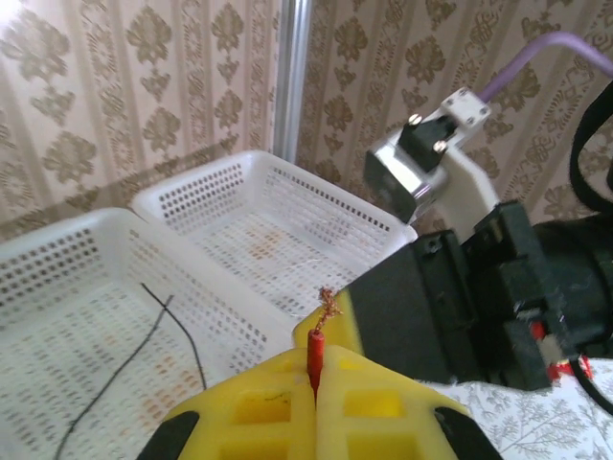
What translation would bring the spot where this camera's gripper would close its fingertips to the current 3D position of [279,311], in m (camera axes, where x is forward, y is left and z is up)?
(0.307, 0.035, -0.053)

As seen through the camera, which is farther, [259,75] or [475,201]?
[259,75]

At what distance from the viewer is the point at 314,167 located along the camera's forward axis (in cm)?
83.2

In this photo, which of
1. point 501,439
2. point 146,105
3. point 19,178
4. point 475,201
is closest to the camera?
point 475,201

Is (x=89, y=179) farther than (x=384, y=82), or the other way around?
(x=384, y=82)

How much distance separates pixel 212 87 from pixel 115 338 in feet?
1.369

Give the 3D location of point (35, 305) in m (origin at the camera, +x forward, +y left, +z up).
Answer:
(0.457, 0.339, -0.092)

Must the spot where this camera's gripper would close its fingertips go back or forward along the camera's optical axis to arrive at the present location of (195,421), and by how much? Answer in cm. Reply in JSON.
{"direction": "back", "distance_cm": 3.2}

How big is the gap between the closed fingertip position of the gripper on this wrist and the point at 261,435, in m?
0.035

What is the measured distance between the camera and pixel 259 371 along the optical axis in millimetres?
79

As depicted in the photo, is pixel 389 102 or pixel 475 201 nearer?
pixel 475 201

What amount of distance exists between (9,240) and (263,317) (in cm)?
35.4

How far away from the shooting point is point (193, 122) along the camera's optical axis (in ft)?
2.055

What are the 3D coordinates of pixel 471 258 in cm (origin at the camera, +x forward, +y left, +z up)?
(16.3, -7.1, -1.2)

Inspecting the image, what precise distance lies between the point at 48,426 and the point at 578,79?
0.744 meters

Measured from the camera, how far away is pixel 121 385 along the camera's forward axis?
0.413 m

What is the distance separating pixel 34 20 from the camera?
15.60 inches

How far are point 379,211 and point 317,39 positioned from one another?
359 mm

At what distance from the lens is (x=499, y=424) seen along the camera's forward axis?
0.438 m

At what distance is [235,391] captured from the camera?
7.1 centimetres

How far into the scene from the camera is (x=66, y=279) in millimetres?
478

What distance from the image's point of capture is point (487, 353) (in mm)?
145

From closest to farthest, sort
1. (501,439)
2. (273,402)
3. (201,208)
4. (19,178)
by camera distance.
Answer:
1. (273,402)
2. (501,439)
3. (19,178)
4. (201,208)

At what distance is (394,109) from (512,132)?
19.8 centimetres

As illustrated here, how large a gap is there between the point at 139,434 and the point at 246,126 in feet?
1.809

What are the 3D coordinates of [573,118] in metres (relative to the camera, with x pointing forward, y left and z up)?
(0.509, -0.363, 0.155)

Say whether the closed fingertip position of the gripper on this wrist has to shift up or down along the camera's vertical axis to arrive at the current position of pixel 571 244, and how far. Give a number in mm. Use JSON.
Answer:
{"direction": "up", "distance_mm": 28}
